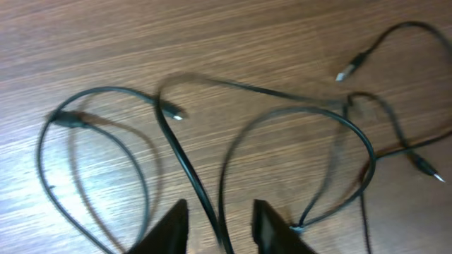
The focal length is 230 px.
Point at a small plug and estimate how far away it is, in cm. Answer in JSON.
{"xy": [357, 61], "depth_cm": 21.8}
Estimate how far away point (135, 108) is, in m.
0.228
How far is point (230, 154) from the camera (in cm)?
22.0
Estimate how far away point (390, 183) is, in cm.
21.2
